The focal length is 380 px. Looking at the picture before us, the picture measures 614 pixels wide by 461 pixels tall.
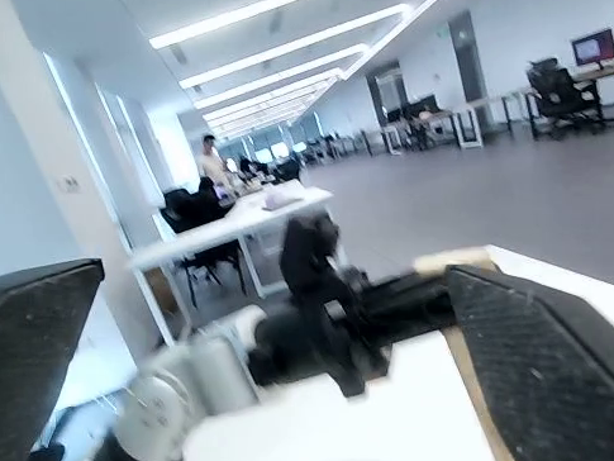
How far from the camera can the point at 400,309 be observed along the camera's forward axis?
0.20 metres

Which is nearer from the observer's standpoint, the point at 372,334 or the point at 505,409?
the point at 505,409

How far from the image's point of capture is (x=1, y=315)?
0.194 feet

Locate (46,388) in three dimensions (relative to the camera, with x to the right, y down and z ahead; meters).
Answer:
(-0.050, 0.030, 0.069)

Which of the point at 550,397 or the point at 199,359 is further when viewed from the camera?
the point at 199,359

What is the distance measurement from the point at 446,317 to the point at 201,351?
0.483ft

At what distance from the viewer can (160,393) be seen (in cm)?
23.9

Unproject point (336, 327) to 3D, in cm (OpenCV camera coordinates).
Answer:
(1.6, 5.3, 20.9)

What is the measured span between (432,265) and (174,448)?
206 millimetres

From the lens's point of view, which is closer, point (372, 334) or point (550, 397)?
point (550, 397)

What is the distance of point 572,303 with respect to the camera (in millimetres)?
71

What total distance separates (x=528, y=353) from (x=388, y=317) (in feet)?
0.44

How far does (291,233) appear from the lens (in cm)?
21.5

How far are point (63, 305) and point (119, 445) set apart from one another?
0.750 feet

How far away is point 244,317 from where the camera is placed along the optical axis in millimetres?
246

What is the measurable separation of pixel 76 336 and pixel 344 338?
0.15 metres

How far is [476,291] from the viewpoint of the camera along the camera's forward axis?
87 millimetres

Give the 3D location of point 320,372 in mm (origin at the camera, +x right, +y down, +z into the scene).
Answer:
(8, 84, 225)

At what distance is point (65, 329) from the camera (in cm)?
7.5

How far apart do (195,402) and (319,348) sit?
9.7cm

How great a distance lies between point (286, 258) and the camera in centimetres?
21.8
